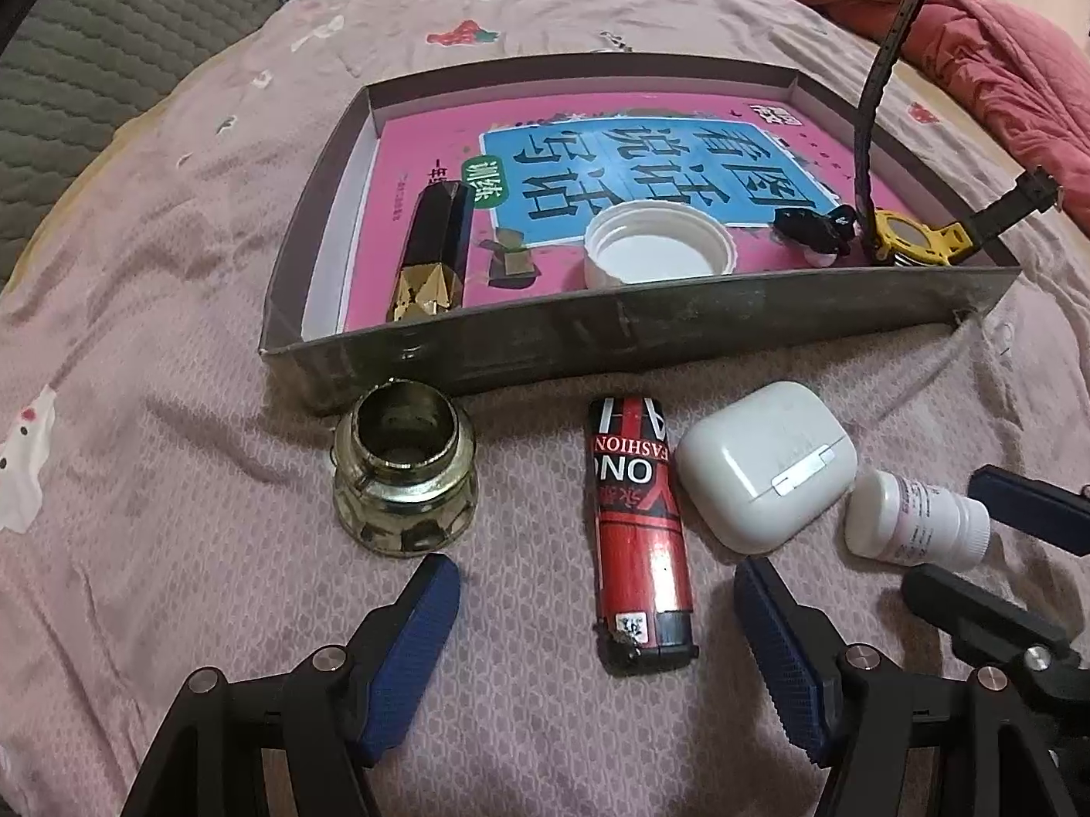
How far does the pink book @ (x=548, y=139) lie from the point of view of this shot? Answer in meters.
0.213 meters
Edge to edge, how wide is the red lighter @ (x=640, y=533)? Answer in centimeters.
2.4 centimeters
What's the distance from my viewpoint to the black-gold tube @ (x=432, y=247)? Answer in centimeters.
13.3 centimeters
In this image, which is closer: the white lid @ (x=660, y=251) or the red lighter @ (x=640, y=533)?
The red lighter
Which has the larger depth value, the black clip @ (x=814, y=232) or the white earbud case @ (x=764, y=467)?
The black clip
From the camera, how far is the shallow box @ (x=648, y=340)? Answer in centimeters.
13.6 centimeters
